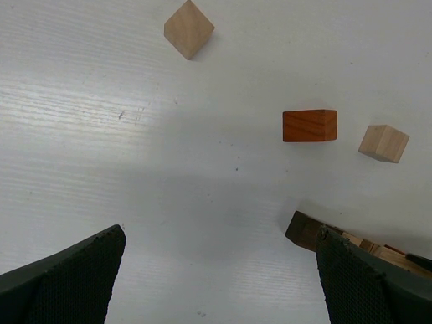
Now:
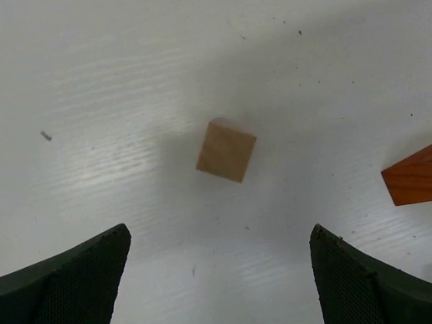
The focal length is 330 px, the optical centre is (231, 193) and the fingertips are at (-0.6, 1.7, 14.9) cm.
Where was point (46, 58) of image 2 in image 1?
out of view
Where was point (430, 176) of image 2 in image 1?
[311, 121]
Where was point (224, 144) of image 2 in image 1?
[191, 18]
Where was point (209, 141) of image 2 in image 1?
[182, 10]
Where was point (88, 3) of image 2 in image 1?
out of view
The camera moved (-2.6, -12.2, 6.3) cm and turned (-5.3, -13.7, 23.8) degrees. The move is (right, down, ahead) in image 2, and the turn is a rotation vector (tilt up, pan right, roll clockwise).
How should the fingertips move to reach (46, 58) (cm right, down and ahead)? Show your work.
In image 1: out of view, so can't triangulate
Depth by eye ~ 20.3 cm
Right of the camera ~ -11.5 cm
Down from the camera ~ -8.5 cm
Offset = (right, down, depth) - fingertips = (-11.5, -8.5, 20.3) - (-0.6, 1.7, 14.9) = (-10.9, -10.2, 5.4) cm
Is that point where the fingertips would close? no
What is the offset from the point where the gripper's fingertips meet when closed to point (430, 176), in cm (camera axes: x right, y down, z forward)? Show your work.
In image 1: (311, 121)
Lens distortion: small
With the camera's turn undone = (311, 121) rotated by (5.3, 13.7, -23.8) degrees = (355, 35)
Shift in y = 35 - 176 = -141 px
Pixels from centre = 35 - 193 = -158 px
Depth = (focal length * move down - pixels from centre * move ahead) / shift = (330 * (-12.2) - (-158) * 6.3) / (-141) = (-4026 - (-995.4)) / (-141) = -3030.6 / (-141) = 21.5 cm
Right of the camera ~ 13.1 cm
Down from the camera ~ -1.2 cm
Offset = (right, down, depth) - fingertips = (13.1, -1.2, 21.5) - (-0.6, 1.7, 14.9) = (13.7, -2.9, 6.6) cm
Is that point where the fingertips would close? no
